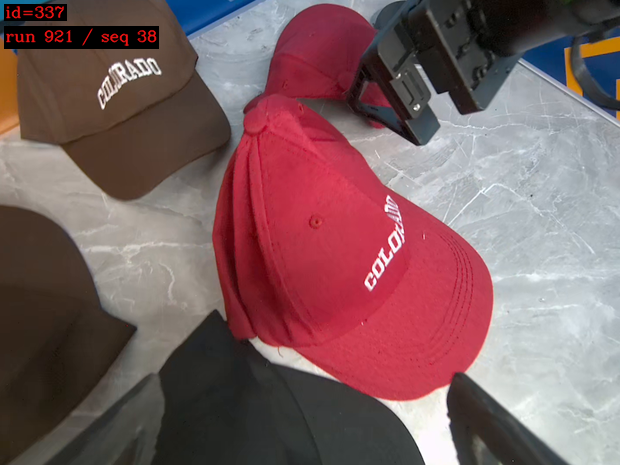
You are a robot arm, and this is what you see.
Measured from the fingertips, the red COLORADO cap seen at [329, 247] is 10.1cm away.
